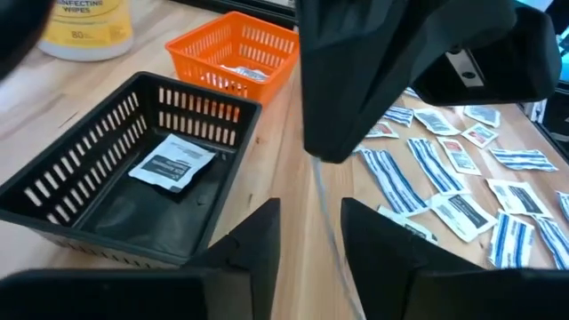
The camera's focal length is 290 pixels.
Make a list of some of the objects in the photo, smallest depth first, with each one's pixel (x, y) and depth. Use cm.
black plastic basket: [78, 194], 19.7 cm
white packet: [172, 165], 24.4 cm
blue striped packet: [512, 238], 27.4 cm
white packet: [461, 213], 28.5 cm
blue striped packet: [401, 196], 28.5 cm
white packet: [515, 197], 32.0 cm
blue striped packet: [422, 149], 35.0 cm
white packet: [456, 154], 35.9 cm
white packet: [381, 129], 36.5 cm
blue striped packet: [534, 159], 38.7 cm
white packet: [257, 75], 39.6 cm
white packet: [479, 135], 40.4 cm
orange plastic basket: [235, 38], 40.4 cm
white packet: [433, 120], 40.7 cm
white packet: [488, 116], 45.1 cm

